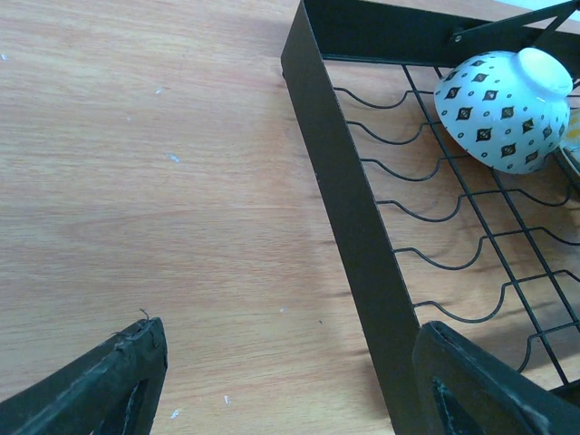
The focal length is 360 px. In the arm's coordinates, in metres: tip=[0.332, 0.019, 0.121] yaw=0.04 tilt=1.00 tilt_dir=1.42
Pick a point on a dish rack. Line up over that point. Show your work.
Dish rack: at (353, 227)
Where the gripper would land: (230, 378)
Gap right in the picture ≈ 0.055 m
Gap up in the picture ≈ 0.076 m
Picture right, in the arm's axes = (cos(yaw), sin(yaw)) = (cos(0.04), sin(0.04)) = (0.999, 0.040)
Picture up, in the arm's axes = (-sin(yaw), cos(yaw)) = (-0.040, 0.999)
Move = gap right · picture right + gap up · picture up = 0.055 · (0.999, 0.040) + 0.076 · (-0.040, 0.999) = (0.052, 0.078) m
New position = tip + move = (0.332, 0.019) + (0.052, 0.078) = (0.384, 0.097) m
Length of the move = √(0.052² + 0.078²) = 0.094 m
Already lined up (within 0.02 m)? 0.094 ≥ 0.02, so no
